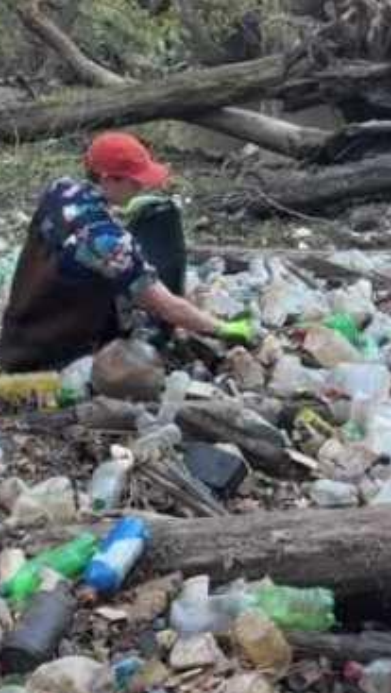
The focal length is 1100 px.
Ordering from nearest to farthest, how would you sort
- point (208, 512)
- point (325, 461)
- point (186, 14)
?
1. point (208, 512)
2. point (325, 461)
3. point (186, 14)

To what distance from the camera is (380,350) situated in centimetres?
378

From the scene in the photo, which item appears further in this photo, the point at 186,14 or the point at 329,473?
the point at 186,14

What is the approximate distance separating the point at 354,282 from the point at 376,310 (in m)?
0.46

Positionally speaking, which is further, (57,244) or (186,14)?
(186,14)

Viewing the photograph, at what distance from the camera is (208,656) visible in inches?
75.7

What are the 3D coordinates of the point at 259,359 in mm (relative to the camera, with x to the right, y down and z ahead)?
(208, 41, 3592)

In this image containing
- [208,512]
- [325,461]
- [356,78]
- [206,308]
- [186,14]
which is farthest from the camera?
[186,14]

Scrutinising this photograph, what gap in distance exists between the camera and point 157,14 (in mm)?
12899

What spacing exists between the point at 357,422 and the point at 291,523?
3.31ft

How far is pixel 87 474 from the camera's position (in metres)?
2.68

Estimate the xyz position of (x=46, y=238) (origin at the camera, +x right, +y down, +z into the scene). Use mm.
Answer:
(-455, -328, 3339)

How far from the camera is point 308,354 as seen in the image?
146 inches

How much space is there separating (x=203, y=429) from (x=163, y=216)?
1.04 m

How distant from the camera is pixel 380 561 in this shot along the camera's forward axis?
205cm

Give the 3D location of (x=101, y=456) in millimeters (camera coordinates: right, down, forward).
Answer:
(-236, 271, 2776)

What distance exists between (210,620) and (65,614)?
257 millimetres

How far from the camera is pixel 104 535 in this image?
2214 mm

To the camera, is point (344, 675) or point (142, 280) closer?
point (344, 675)

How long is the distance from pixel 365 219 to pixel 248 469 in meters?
3.57

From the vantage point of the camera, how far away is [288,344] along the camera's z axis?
377 cm

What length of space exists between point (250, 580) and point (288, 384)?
1372mm

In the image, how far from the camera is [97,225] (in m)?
3.25
